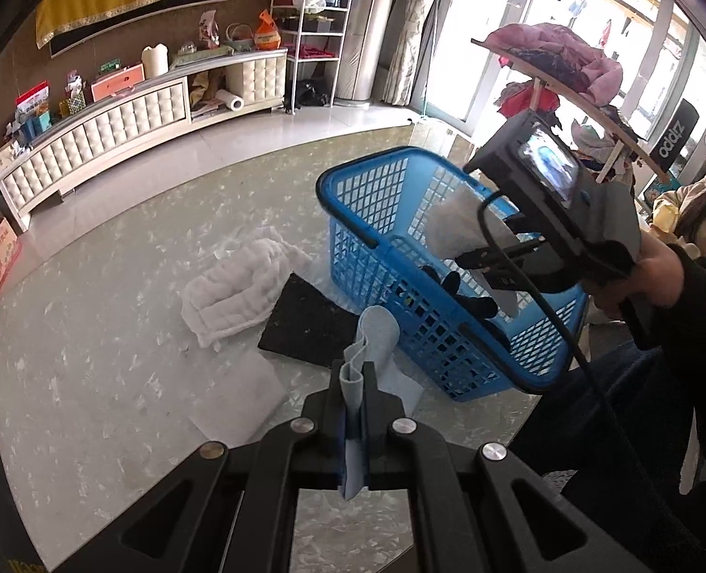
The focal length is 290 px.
Operator: How far from the camera would you say the table at pixel (111,378) is?
Robot: ~220 millimeters
Operator: I want to know how far pixel (338,71) is from the camera.
Robot: ~1465 millimeters
Operator: In the actual world, pixel (338,71) is how far from the table at pixel (111,378)?
Robot: ~1925 millimeters
Operator: In this picture, how far from the camera is pixel (534,341)?
Robot: ~252 millimeters
